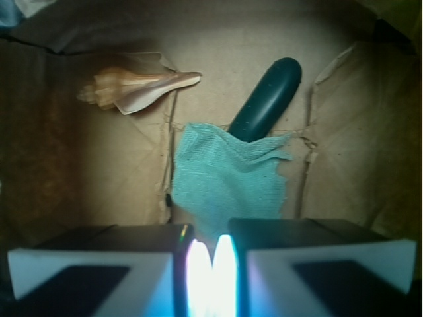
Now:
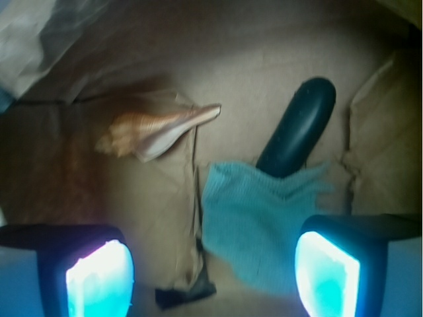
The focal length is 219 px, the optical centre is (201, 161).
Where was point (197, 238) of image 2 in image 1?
[167, 192]
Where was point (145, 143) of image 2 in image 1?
[127, 99]
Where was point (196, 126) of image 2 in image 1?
[177, 90]
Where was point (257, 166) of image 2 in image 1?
[228, 131]
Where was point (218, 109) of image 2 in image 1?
[198, 77]
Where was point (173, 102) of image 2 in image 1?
[157, 63]
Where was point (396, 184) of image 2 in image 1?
[347, 162]
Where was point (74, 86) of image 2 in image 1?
[65, 36]
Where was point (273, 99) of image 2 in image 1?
[248, 74]
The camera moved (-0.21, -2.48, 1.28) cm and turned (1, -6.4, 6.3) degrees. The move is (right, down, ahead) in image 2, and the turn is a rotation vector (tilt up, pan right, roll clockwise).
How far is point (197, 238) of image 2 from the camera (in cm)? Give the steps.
Match in image 1: (167, 192)
Lens distortion: small
Without the rotation = (167, 192) rotated by (-1, 6.4, -6.3) degrees = (195, 198)
Disparity in y = 198 − 238 = -40 px
Pixels from centre = 198 − 161 = 37 px
Depth = (focal length × move down − pixels from centre × move ahead) ÷ disparity = (219 × (-2.48) − 37 × 1.28) ÷ (-40) = (-543.12 − 47.36) ÷ (-40) = -590.48 ÷ (-40) = 14.8 cm
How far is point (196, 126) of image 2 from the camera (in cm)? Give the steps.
Match in image 1: (177, 90)
Lens distortion: small
Without the rotation = (177, 90) rotated by (-1, 6.4, -6.3) degrees = (194, 96)
Disparity in y = 96 − 126 = -30 px
Pixels from centre = 96 − 161 = -65 px
Depth = (focal length × move down − pixels from centre × move ahead) ÷ disparity = (219 × (-2.48) − (-65) × 1.28) ÷ (-30) = (-543.12 − (-83.2)) ÷ (-30) = -459.92 ÷ (-30) = 15.3 cm
